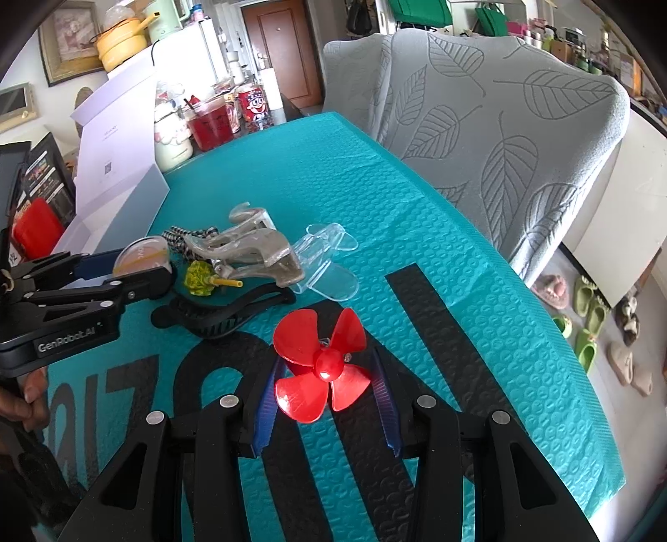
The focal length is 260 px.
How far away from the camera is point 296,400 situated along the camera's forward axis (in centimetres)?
9.6

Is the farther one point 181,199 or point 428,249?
point 181,199

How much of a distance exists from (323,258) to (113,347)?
0.208 metres

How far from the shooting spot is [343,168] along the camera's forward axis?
0.263 m

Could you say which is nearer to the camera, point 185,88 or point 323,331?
point 323,331

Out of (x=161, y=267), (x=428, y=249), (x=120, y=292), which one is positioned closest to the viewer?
(x=120, y=292)

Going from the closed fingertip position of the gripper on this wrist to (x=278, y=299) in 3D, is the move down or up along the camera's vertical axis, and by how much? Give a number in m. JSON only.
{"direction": "up", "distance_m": 0.027}

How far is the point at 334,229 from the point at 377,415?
0.415ft

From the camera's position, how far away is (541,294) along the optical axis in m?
0.869

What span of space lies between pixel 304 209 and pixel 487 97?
0.321 m

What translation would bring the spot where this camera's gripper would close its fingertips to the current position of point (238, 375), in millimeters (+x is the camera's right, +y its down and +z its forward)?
(-56, 19, 15)

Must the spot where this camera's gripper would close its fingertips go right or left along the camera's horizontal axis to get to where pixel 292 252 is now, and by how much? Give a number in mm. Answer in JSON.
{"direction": "left", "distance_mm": 20}

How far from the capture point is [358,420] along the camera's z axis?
0.116m

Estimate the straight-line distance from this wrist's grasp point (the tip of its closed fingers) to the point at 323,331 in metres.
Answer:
0.026

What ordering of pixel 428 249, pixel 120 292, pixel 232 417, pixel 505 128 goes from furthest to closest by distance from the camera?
pixel 505 128 → pixel 428 249 → pixel 120 292 → pixel 232 417

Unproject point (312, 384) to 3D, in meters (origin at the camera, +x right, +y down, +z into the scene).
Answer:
(-0.006, 0.040, 0.098)

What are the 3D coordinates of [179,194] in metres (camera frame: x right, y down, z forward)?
(-0.220, -0.133, 0.319)

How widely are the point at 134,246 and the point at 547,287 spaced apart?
4.431 ft

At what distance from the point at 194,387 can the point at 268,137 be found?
0.374 m

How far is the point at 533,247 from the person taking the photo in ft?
0.791

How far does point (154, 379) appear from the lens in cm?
14.6

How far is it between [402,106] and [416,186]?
294mm

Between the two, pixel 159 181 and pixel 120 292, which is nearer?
pixel 120 292

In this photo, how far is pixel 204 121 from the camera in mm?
367

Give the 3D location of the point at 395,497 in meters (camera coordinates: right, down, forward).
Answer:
(0.031, 0.098, 0.085)

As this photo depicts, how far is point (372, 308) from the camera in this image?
6.18 inches

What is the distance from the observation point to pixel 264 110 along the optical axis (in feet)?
1.742
